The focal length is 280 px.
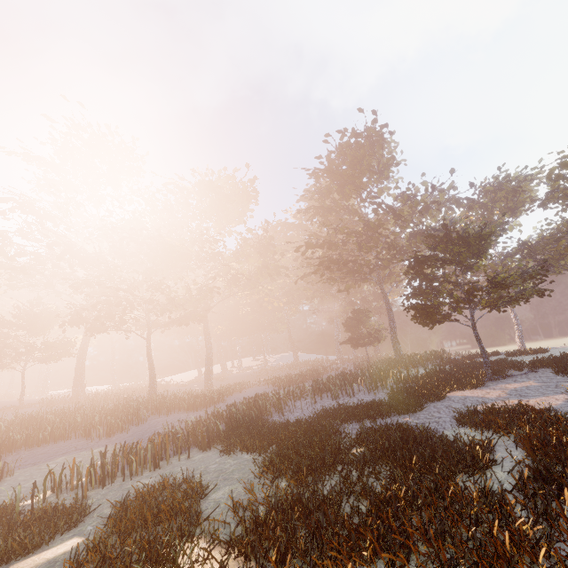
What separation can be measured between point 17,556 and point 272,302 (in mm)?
48240

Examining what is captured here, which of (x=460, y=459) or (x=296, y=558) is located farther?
(x=460, y=459)

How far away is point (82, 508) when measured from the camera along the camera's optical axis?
7484 millimetres

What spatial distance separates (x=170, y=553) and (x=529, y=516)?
619 centimetres

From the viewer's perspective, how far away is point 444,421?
391 inches

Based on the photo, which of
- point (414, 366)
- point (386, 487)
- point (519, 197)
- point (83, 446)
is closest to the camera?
point (386, 487)

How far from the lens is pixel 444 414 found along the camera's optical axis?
1074cm

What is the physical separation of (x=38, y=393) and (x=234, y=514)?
7403cm

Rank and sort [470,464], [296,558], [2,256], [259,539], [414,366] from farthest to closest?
[2,256] > [414,366] > [470,464] > [259,539] > [296,558]

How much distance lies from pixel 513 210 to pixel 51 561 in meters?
42.9

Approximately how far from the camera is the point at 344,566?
4223 mm

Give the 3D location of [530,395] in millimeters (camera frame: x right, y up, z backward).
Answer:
(9519, -4305, -10977)

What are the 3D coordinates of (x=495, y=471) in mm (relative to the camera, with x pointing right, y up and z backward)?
(4489, -3981, -6023)

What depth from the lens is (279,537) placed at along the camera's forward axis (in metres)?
5.14

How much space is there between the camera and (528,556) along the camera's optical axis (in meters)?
3.65

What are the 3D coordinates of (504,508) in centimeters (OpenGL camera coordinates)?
(342, -347, -440)

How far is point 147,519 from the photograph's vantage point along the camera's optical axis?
21.4 feet

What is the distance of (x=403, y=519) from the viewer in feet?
15.0

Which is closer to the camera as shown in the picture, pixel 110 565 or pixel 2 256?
pixel 110 565

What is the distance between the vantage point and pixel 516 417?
8.45 m

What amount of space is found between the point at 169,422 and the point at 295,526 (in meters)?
22.2

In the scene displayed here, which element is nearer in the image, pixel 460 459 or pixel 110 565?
pixel 110 565

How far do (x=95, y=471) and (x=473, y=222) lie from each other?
22451 mm
